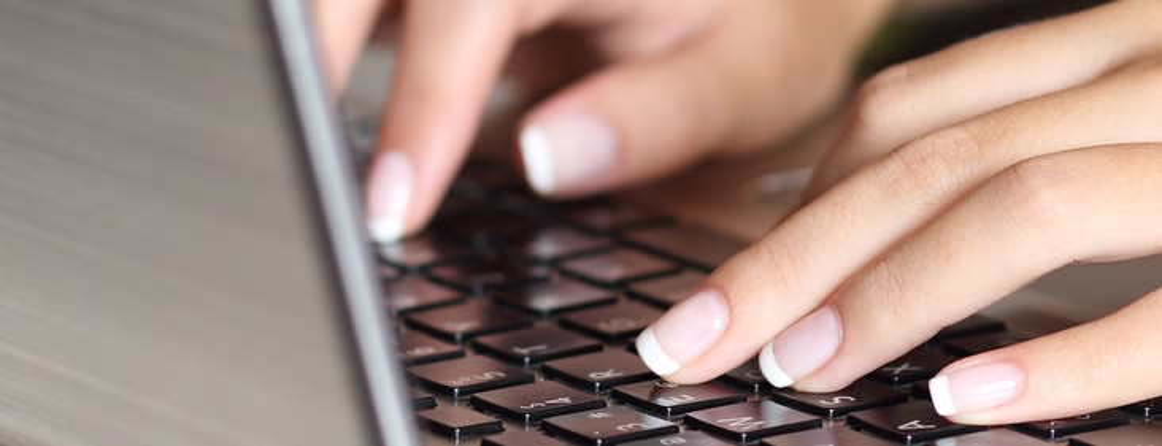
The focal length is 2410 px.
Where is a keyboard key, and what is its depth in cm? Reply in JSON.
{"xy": [535, 402], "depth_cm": 31.0}
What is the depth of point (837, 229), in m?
0.334
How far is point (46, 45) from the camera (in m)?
0.250
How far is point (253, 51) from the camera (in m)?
0.234
